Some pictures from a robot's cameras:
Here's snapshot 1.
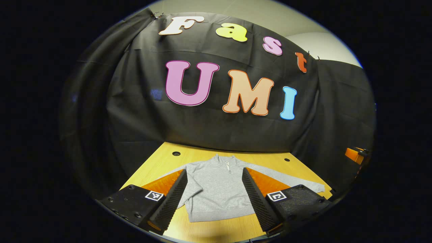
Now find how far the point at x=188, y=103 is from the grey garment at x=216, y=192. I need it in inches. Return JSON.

{"answer_in": 21.2}

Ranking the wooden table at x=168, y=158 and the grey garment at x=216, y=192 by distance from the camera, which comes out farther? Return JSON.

{"answer": "wooden table"}

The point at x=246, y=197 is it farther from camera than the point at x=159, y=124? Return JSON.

{"answer": false}

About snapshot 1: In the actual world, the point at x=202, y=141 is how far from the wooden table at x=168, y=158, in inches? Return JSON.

{"answer_in": 10.2}

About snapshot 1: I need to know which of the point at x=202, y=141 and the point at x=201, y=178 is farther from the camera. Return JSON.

{"answer": "point at x=202, y=141"}

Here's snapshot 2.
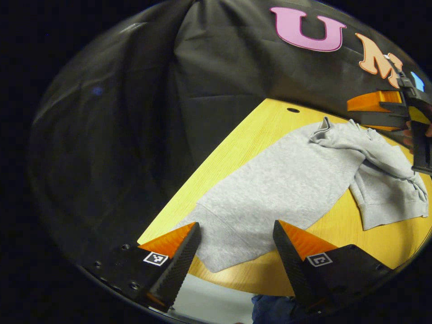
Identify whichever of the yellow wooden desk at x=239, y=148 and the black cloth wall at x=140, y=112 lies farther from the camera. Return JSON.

{"answer": "black cloth wall"}

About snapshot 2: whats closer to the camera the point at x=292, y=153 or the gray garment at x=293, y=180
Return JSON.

{"answer": "gray garment at x=293, y=180"}

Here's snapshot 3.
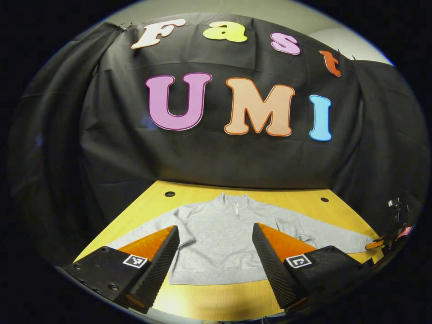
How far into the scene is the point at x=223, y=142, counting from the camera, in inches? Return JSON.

{"answer_in": 25.2}

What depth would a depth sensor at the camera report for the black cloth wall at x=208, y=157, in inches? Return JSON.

{"answer_in": 26.5}

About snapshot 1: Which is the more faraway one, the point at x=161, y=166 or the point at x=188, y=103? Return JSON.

{"answer": "point at x=188, y=103"}

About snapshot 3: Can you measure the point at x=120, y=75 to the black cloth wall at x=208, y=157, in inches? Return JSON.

{"answer_in": 27.2}

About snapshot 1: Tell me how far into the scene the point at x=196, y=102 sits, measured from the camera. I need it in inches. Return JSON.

{"answer_in": 23.9}

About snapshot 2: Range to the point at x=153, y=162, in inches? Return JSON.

{"answer_in": 21.0}

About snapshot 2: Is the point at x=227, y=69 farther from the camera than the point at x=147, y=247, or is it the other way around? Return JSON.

{"answer": "point at x=227, y=69"}

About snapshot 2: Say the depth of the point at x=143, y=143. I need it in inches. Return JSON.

{"answer_in": 18.3}

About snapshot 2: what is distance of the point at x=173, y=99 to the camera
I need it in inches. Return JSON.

{"answer_in": 20.4}

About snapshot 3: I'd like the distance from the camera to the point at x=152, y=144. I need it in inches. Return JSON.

{"answer_in": 25.6}

